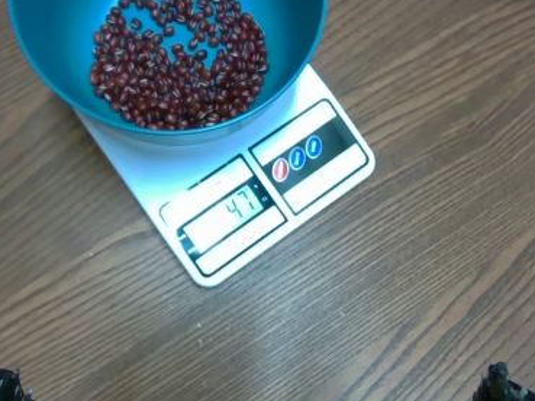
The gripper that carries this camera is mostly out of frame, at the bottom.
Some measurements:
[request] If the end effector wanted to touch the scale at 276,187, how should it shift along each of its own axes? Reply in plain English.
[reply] Move 1.4 centimetres to the right, 4.1 centimetres down and 22.8 centimetres forward.
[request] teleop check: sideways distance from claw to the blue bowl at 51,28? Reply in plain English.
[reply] Approximately 11.7 centimetres to the left.
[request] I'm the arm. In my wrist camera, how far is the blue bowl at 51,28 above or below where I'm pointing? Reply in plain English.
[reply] Estimate: 5.9 centimetres up.
